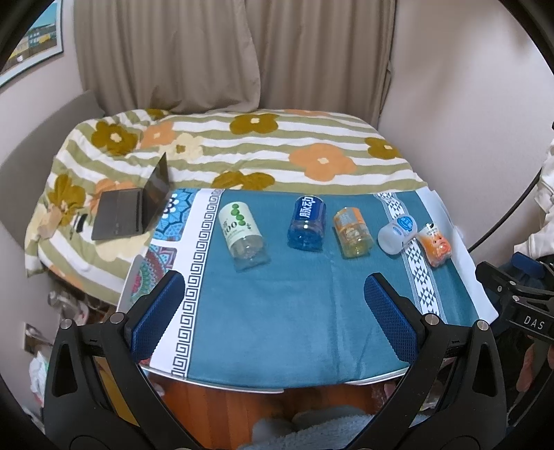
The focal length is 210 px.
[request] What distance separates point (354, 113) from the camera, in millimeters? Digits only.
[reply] 1420
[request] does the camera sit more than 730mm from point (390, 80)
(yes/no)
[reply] Yes
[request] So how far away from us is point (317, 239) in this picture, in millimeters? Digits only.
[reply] 369
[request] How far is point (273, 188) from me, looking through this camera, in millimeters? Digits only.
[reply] 783
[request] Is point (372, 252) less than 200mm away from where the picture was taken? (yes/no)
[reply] No
